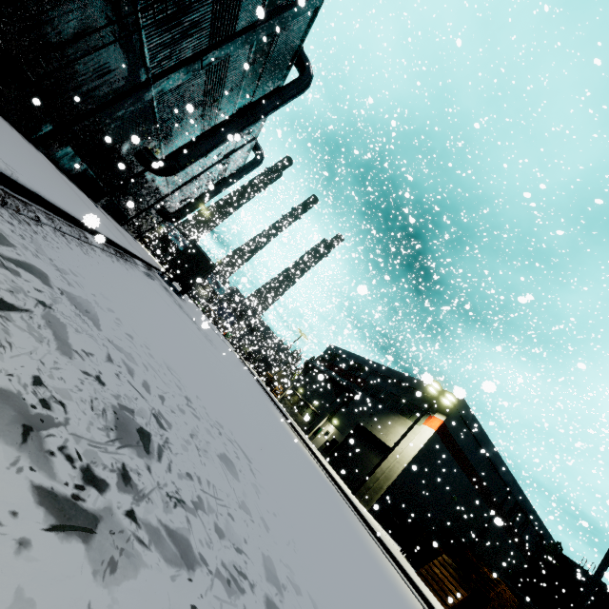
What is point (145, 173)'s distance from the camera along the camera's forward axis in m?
19.4

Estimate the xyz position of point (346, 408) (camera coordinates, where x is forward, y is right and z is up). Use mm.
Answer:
(31250, 4346, -10693)

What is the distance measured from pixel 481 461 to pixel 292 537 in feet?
91.1

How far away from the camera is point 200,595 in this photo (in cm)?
167

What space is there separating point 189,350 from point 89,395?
6233mm

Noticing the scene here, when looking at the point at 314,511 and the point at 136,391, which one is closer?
the point at 136,391

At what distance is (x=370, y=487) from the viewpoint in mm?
22391

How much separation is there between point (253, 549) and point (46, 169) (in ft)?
35.0

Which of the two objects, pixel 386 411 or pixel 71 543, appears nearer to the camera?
pixel 71 543

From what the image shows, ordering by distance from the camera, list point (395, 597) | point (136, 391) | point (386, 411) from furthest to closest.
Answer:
point (386, 411)
point (395, 597)
point (136, 391)

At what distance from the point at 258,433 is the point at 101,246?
637cm

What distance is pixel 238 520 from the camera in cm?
278

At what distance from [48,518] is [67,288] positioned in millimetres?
3036

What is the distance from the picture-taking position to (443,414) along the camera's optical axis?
23.4 m

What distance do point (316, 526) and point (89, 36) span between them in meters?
13.8

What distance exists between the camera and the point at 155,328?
6.34 meters

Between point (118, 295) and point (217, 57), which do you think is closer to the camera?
point (118, 295)

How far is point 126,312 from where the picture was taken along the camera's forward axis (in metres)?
5.20

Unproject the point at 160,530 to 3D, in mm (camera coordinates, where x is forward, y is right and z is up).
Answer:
(1790, -847, -1329)

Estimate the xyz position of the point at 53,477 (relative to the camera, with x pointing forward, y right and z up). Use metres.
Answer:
(1.44, -1.18, -0.82)

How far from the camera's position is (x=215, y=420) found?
4.91 m

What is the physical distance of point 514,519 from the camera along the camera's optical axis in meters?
26.9

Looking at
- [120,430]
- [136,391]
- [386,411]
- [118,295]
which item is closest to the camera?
[120,430]
